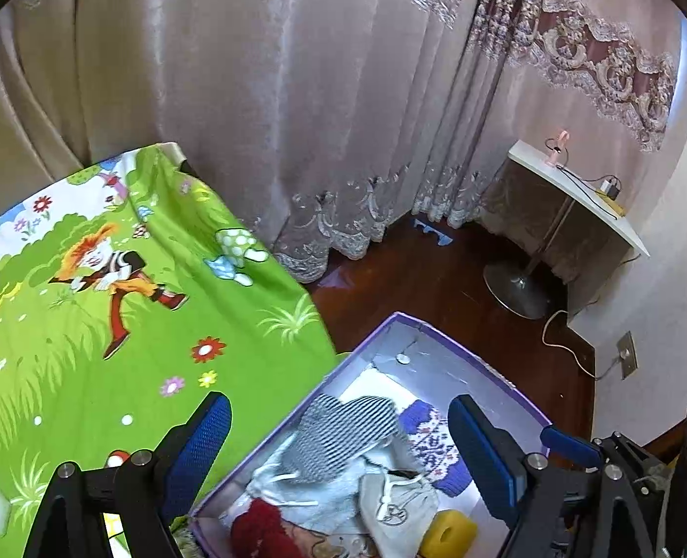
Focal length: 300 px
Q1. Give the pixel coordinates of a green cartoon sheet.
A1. column 147, row 326

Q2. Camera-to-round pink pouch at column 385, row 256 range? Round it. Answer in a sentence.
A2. I can't spot any round pink pouch.

